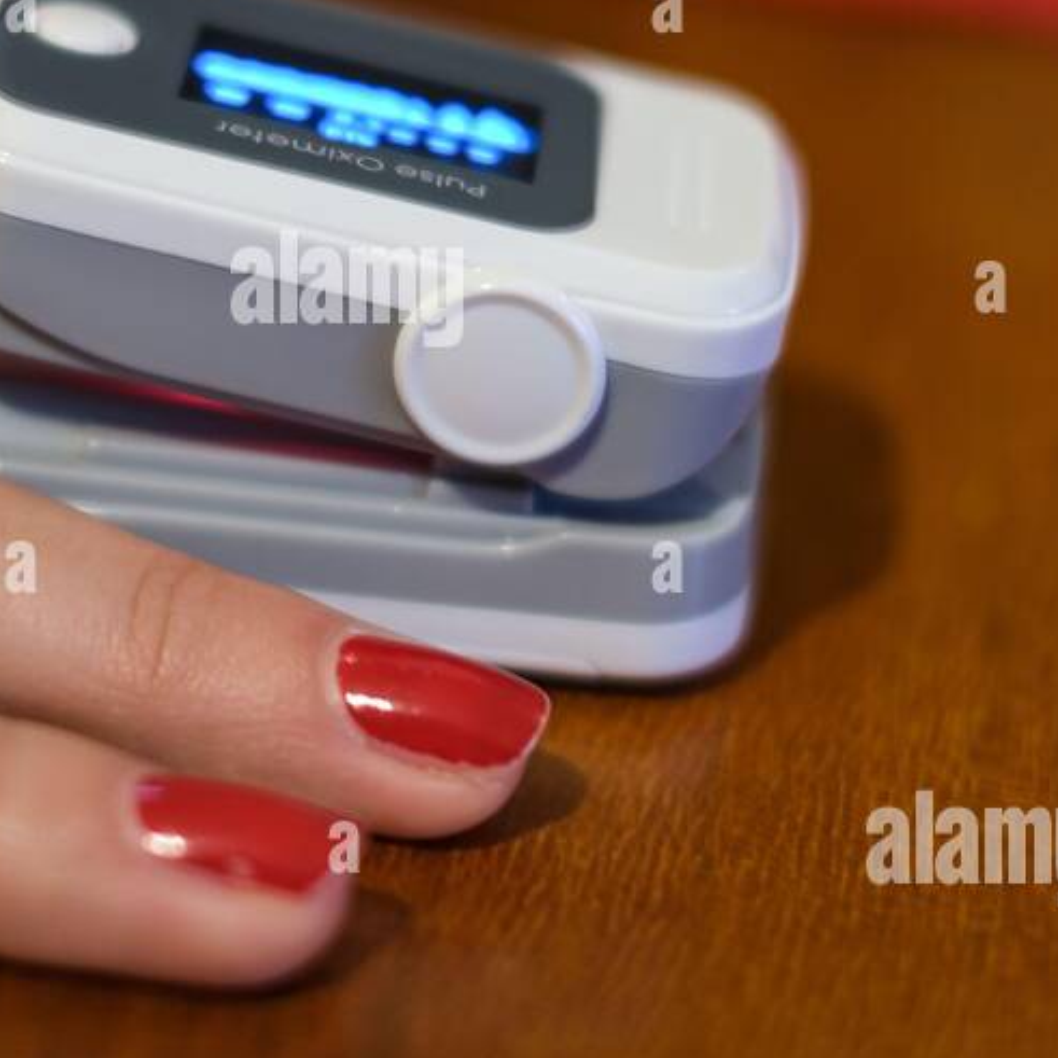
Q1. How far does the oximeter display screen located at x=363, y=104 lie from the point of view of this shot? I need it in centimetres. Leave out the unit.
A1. 28.0

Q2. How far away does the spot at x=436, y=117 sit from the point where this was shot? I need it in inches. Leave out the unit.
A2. 11.1

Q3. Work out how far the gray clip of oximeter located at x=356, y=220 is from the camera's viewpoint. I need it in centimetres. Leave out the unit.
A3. 26.7

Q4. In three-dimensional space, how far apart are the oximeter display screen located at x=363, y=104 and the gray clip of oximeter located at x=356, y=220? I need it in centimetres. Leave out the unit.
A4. 1.5

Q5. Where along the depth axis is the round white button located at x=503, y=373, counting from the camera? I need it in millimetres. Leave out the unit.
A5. 268

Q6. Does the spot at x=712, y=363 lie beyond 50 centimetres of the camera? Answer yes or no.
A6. No.

